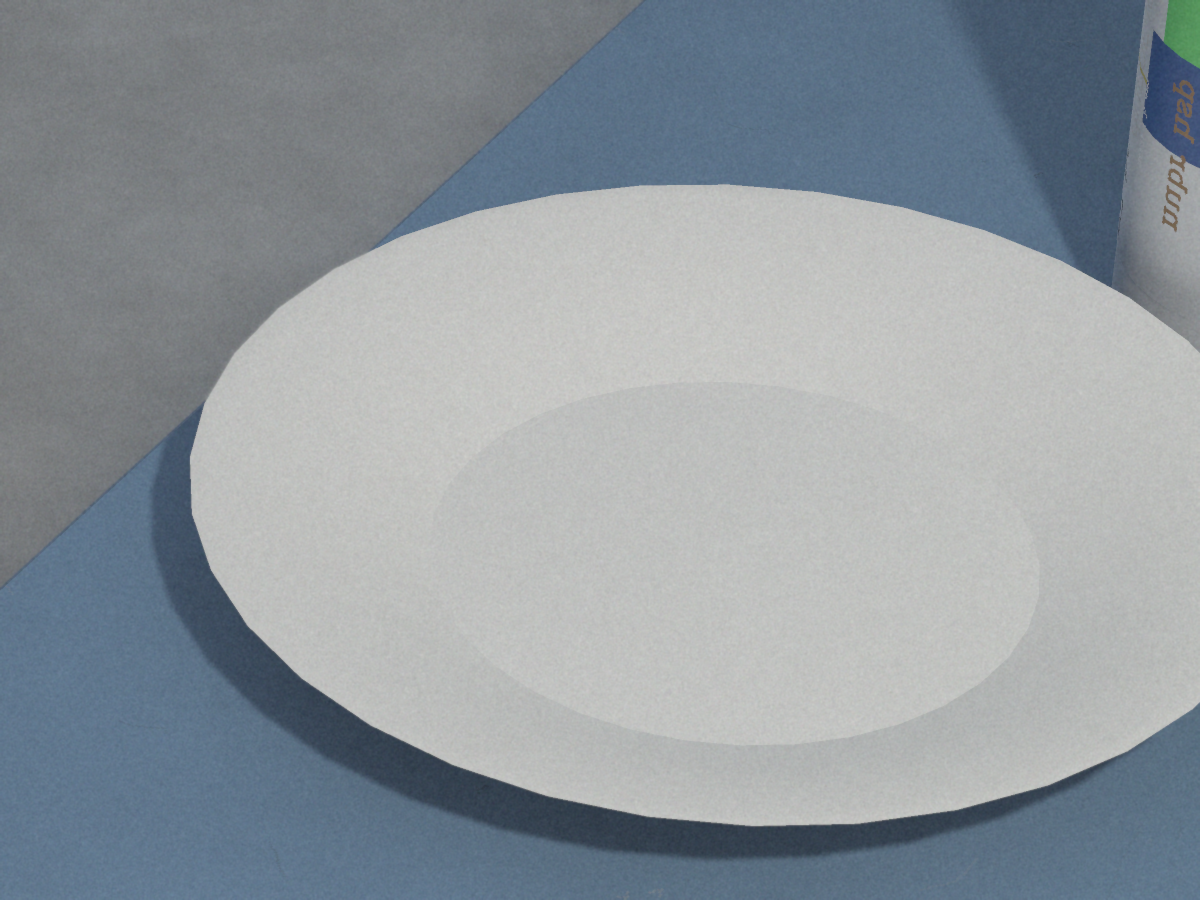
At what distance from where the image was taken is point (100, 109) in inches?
94.46

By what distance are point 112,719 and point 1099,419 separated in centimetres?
16.4

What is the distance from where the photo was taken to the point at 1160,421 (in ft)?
2.563

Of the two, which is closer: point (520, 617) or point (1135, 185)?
point (520, 617)

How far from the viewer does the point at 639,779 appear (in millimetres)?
703

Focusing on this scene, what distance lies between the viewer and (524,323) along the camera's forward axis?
80.3 centimetres

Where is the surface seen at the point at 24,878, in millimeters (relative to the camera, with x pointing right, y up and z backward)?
(-80, -60, -703)

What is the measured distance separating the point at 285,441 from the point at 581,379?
0.186 ft

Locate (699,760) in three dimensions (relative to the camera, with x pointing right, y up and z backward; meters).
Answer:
(0.014, -0.044, -0.716)

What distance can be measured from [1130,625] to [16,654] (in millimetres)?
165

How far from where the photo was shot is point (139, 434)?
2.180 metres

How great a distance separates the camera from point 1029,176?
2.844ft

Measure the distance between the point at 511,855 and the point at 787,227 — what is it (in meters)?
0.149

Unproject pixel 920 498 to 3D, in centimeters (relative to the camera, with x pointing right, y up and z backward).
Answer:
(5.0, -0.8, -78.0)

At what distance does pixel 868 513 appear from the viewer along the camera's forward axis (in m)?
0.776

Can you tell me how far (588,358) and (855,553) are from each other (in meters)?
0.062

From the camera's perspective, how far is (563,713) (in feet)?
2.394

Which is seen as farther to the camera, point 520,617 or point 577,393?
point 577,393

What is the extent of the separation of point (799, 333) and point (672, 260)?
0.080ft

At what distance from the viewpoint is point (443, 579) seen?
758 millimetres
